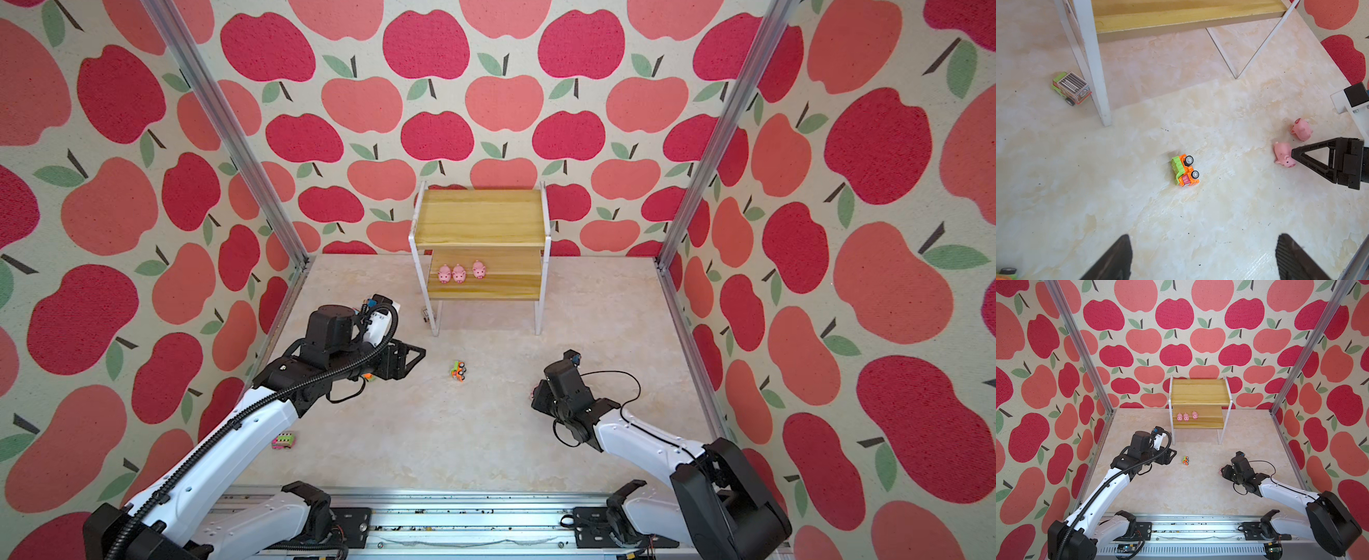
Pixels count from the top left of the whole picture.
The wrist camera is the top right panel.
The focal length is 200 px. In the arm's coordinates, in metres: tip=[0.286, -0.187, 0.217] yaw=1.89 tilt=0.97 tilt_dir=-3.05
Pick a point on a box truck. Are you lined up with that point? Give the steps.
Box truck: at (1070, 87)
Spot straight below the gripper: (1155, 240)
Gap right in the picture ≈ -0.138 m
Gap up in the picture ≈ 0.178 m
Picture right, in the arm's axes = (cos(yaw), sin(yaw)) = (cos(1.89), sin(1.89)) = (-0.314, 0.949)
Picture up, in the arm's axes = (-sin(yaw), cos(yaw)) = (-0.949, -0.314)
Move = gap right × picture right + gap up × picture up = -0.138 × (-0.314, 0.949) + 0.178 × (-0.949, -0.314) = (-0.126, -0.187) m
New position = tip + move = (0.286, -0.187) + (-0.126, -0.187) = (0.160, -0.374) m
Length of the move = √((-0.126)² + (-0.187)²) = 0.225 m
Lined up (within 0.02 m)? 0.225 ≥ 0.02, so no
